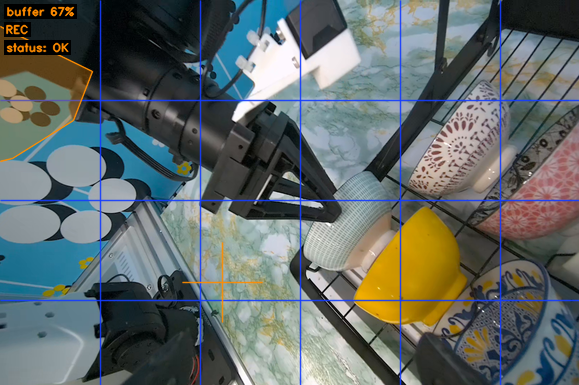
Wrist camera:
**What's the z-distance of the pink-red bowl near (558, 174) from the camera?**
approximately 16.6 centimetres

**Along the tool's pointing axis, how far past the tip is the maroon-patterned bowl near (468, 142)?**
approximately 14.3 centimetres

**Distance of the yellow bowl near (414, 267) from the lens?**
approximately 19.0 centimetres

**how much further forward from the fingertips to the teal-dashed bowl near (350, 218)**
approximately 13.2 centimetres

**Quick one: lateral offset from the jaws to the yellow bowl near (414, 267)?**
right: 9.0 centimetres

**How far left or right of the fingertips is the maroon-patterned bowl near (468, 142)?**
right: 14.2 centimetres

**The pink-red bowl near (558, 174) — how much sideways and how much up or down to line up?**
right: 17.9 centimetres and up: 3.4 centimetres

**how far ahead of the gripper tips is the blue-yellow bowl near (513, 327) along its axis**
approximately 7.9 centimetres

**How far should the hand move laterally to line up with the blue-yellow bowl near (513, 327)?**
right: 18.1 centimetres

